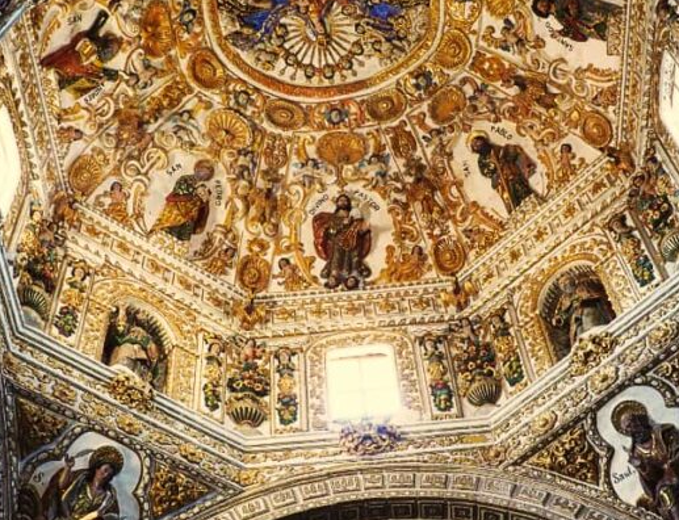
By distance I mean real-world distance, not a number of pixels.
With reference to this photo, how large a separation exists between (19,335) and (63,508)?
2.00 metres

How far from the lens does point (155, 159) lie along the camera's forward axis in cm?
1647

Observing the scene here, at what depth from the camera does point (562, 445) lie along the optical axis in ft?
44.5

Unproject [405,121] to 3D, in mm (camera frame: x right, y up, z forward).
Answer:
(934, 1966, 17202)

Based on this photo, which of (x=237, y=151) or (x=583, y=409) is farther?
(x=237, y=151)

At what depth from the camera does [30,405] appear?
13.3 metres

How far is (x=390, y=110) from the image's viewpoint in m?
17.2

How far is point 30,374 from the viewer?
13.4m

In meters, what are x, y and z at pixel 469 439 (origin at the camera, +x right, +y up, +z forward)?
(1.53, -2.12, 14.14)

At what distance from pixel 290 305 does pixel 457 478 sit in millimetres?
3968

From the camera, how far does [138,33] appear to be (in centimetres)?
1605

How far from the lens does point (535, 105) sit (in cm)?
1626

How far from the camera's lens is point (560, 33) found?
51.3 feet

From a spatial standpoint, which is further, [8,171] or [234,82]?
[234,82]

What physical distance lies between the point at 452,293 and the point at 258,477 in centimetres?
401

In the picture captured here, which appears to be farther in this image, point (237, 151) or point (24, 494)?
point (237, 151)

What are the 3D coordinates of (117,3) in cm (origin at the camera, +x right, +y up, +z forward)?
(-287, 332, 1576)

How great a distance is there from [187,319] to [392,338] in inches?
107

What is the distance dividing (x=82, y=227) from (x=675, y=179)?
7.35m

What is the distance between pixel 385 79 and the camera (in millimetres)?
17148

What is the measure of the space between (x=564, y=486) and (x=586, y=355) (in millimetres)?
1570
